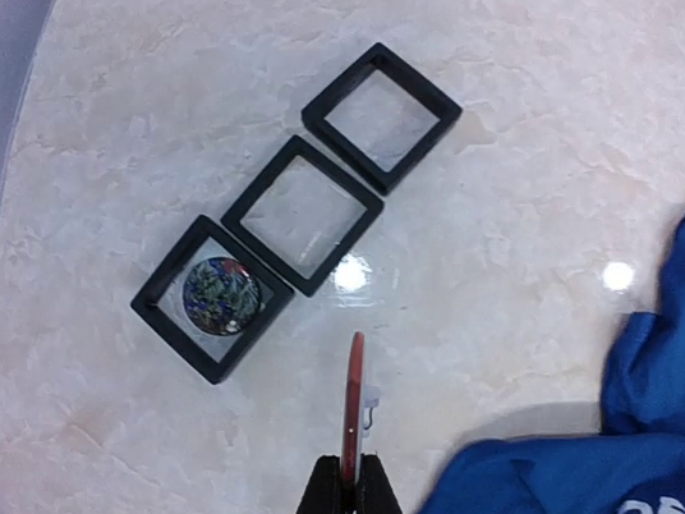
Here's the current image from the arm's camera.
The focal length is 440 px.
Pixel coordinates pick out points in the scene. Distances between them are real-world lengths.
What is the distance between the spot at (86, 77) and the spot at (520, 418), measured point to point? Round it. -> 0.38m
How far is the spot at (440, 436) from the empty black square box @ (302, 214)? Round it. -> 0.15m
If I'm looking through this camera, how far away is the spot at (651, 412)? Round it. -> 0.23m
